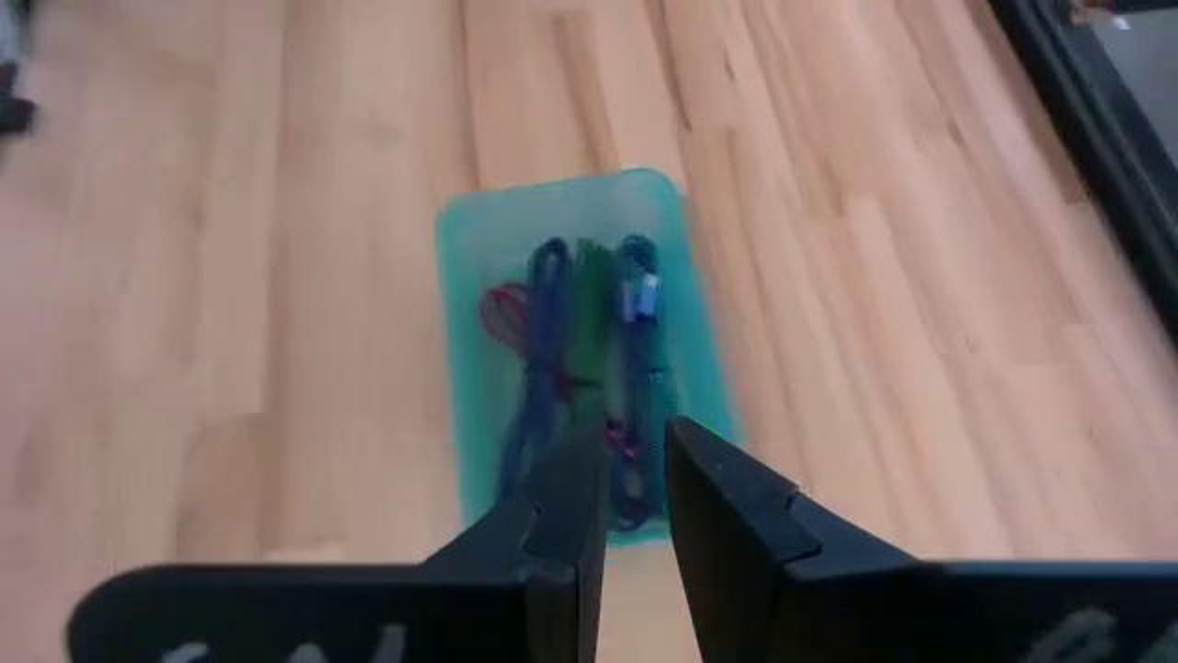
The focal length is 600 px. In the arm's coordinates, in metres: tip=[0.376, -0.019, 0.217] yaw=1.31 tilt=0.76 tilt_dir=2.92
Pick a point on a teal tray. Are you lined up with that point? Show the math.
Teal tray: pixel (497, 223)
Going straight down, the gripper lands at: (623, 535)
Offset right in the image ≈ -0.079 m
Offset up in the image ≈ 0.196 m
Image right, in the arm's axes = (cos(yaw), sin(yaw)) = (cos(1.31), sin(1.31)) = (0.258, 0.966)
Image up, in the arm's axes = (-sin(yaw), cos(yaw)) = (-0.966, 0.258)
Move = offset right · image right + offset up · image up = -0.079 · (0.258, 0.966) + 0.196 · (-0.966, 0.258) = (-0.210, -0.026) m
Goal = tip + move = (0.376, -0.019) + (-0.210, -0.026) = (0.166, -0.045) m
Length of the move = √((-0.210)² + (-0.026)²) = 0.212 m
Lined up (within 0.02 m)? 0.212 ≥ 0.02, so no
